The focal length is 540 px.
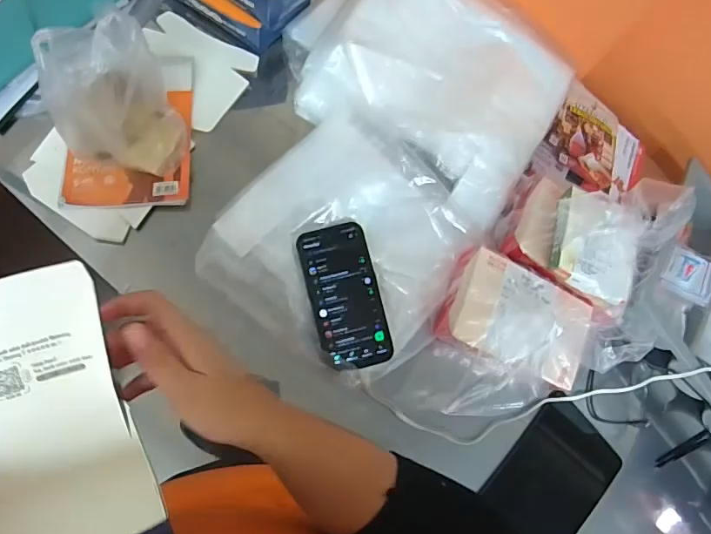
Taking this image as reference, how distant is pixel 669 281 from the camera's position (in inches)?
26.96

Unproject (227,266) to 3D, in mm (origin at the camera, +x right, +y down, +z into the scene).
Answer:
(-149, -1, 612)

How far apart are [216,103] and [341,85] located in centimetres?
16.4

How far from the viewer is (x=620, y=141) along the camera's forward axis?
78.2 centimetres

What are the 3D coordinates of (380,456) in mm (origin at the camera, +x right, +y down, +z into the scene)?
(23, 140, 384)

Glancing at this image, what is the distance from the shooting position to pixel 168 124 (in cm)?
60.1

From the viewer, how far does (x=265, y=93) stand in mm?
737

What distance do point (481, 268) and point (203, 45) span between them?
45.8cm

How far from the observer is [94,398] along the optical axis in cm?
34.5

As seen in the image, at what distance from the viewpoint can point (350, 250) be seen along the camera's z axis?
629 mm

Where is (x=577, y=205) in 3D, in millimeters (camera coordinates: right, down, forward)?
(245, -67, 544)

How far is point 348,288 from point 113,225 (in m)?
0.289

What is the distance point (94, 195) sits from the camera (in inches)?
22.91

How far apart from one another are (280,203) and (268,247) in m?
0.055

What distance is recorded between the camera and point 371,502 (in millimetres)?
365

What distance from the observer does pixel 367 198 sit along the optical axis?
64.6cm
